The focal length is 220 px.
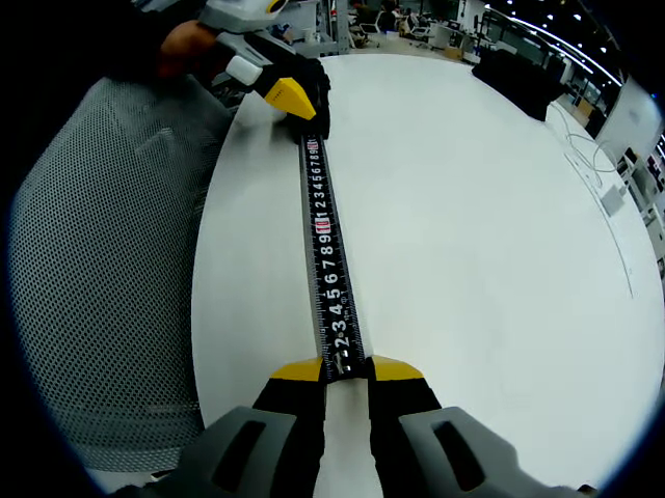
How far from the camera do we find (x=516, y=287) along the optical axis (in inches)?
5.37

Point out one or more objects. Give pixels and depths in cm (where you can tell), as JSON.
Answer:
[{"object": "mesh chair", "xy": [105, 260]}, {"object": "case", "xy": [314, 95], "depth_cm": 16.9}, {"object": "numbered blade", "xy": [327, 239], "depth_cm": 15.0}]

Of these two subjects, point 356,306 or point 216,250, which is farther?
point 216,250

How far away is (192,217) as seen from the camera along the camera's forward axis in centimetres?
19.6

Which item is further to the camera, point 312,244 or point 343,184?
point 343,184

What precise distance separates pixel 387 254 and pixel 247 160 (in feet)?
0.59

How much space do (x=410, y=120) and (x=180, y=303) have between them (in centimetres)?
31.9

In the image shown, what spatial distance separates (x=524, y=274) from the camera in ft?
0.46

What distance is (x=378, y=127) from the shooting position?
22.2 cm

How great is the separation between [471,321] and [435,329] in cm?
2.9

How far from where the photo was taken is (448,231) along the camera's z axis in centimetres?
16.0

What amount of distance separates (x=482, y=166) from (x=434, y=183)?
78 millimetres

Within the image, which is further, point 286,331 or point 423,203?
point 423,203

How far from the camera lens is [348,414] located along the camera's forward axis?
0.364 feet

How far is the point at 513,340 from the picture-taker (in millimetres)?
120

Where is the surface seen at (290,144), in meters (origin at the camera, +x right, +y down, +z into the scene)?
(-0.055, -0.122, 0.216)

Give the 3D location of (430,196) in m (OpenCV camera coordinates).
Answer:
(0.078, -0.051, 0.176)

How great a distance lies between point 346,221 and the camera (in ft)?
0.55
